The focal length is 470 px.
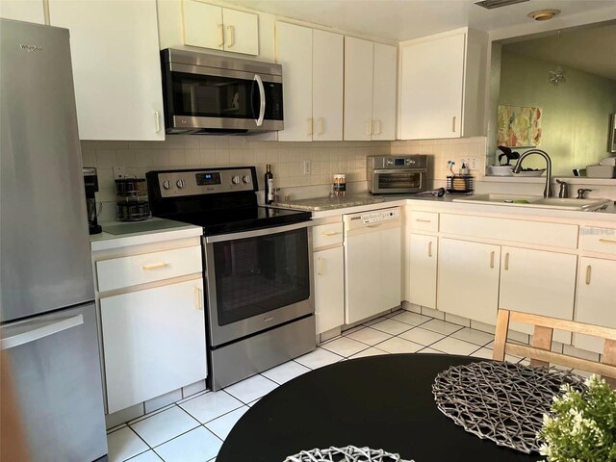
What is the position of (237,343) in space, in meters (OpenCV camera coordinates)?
(-0.40, 0.63, 2.66)

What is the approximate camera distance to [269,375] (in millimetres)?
2777

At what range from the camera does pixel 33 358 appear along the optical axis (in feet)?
5.66

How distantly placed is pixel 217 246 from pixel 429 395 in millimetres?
1614

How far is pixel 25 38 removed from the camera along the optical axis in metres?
1.62

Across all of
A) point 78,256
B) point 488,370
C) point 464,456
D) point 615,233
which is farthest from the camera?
point 615,233

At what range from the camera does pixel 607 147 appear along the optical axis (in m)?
4.83

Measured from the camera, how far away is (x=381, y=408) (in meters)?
1.06

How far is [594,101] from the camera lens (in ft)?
16.0

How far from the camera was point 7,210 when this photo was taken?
1.62m

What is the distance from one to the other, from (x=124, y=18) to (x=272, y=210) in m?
1.34

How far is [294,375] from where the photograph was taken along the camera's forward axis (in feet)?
9.02

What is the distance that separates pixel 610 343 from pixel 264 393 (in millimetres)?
1818

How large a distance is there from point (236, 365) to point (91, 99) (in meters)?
1.58

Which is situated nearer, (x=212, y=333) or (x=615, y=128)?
(x=212, y=333)

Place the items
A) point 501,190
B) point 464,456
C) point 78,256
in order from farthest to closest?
1. point 501,190
2. point 78,256
3. point 464,456

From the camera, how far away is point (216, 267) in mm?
2506

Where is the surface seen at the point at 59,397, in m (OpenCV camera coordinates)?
(-0.96, 0.64, 1.82)

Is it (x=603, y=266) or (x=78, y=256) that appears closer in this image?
(x=78, y=256)

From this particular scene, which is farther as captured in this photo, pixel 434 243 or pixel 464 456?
pixel 434 243

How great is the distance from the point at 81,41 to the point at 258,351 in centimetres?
186

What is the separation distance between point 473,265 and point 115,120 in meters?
2.44

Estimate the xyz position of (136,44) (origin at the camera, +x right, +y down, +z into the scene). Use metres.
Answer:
(-0.87, -0.94, 2.40)
